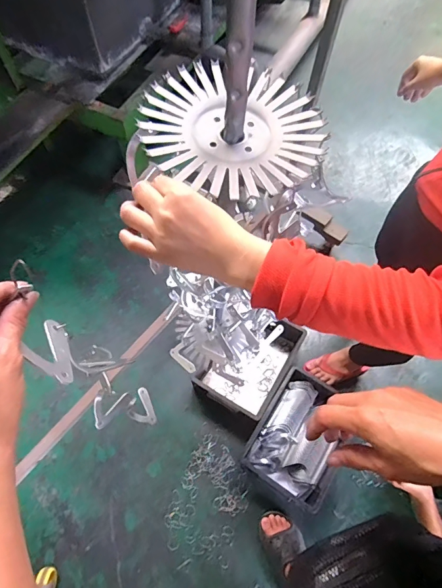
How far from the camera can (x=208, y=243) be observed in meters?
0.354

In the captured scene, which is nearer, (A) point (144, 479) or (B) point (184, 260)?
(B) point (184, 260)

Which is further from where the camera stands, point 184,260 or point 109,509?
point 109,509

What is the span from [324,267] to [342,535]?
0.276 meters

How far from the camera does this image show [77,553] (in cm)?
111.4

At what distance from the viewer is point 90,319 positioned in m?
1.476

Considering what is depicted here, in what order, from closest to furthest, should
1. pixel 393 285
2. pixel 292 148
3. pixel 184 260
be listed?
pixel 393 285
pixel 184 260
pixel 292 148

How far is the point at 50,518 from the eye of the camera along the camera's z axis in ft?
3.757

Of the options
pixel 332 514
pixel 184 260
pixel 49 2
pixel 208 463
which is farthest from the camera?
pixel 49 2

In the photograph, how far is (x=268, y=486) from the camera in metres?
1.131

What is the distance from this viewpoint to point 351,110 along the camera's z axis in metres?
1.953

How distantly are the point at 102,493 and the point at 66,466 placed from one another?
140 millimetres

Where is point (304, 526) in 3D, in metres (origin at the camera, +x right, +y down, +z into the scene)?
(0.235, 0.656, 1.101)

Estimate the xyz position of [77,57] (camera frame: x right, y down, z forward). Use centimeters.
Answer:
(-54.8, -90.4, 149.8)

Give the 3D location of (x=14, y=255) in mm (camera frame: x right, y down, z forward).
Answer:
(-850, -160, 1608)

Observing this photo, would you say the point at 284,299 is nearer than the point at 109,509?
Yes

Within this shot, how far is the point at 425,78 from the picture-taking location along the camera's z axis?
767mm

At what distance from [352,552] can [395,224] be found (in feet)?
2.564

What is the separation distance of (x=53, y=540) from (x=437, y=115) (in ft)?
7.041

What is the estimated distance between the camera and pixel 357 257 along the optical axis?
5.397 feet

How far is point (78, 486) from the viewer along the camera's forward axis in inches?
46.49

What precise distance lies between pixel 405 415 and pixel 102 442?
1.139m

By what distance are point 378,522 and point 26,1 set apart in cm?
187.2
